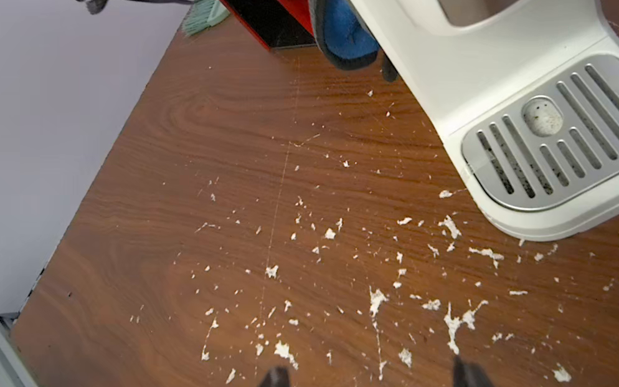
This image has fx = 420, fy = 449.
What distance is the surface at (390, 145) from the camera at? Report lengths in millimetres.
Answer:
Roughly 331mm from the viewpoint.
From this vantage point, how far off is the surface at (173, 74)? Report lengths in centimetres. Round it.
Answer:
Roughly 64cm.
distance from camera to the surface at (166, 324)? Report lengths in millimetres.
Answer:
About 427mm from the camera.
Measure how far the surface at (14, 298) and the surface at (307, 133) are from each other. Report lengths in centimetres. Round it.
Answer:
About 57cm.
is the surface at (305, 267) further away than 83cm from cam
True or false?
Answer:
false
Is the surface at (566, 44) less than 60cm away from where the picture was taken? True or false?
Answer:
true
